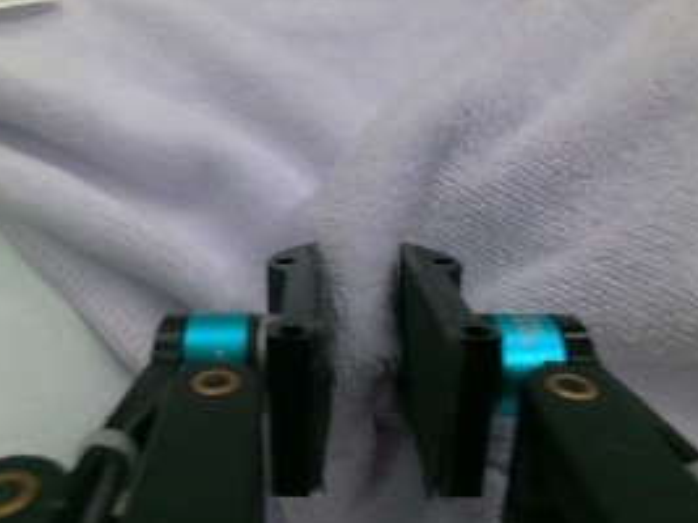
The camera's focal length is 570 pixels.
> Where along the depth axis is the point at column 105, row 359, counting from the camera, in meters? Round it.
Maybe 0.12 meters.
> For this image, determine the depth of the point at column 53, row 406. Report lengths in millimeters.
Close to 118 millimeters.
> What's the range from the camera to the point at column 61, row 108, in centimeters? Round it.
It's about 14 centimeters away.
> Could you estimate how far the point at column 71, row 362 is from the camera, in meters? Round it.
The point at column 71, row 362 sits about 0.12 meters away.
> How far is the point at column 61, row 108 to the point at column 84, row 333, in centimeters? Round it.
Close to 6 centimeters.
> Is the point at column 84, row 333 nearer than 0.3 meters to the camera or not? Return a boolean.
True
